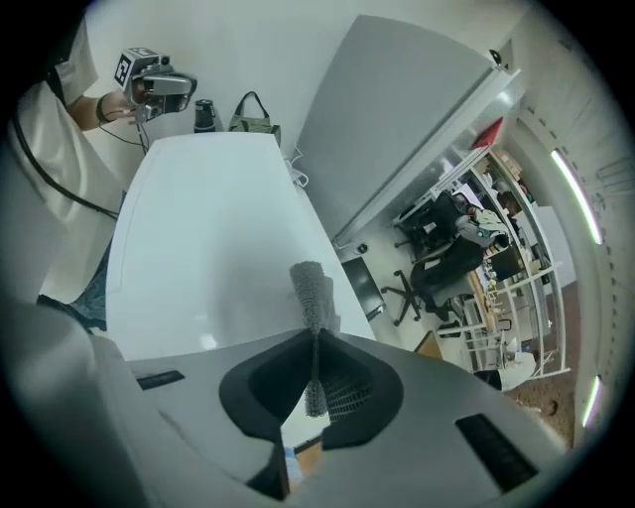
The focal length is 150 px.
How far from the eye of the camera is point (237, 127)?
512 mm

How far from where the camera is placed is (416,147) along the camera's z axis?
37.1 centimetres

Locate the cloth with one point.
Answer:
(312, 289)

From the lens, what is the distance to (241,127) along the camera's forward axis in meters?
0.51

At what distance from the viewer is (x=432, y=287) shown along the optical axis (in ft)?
3.90

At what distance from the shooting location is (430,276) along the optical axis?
1226 mm
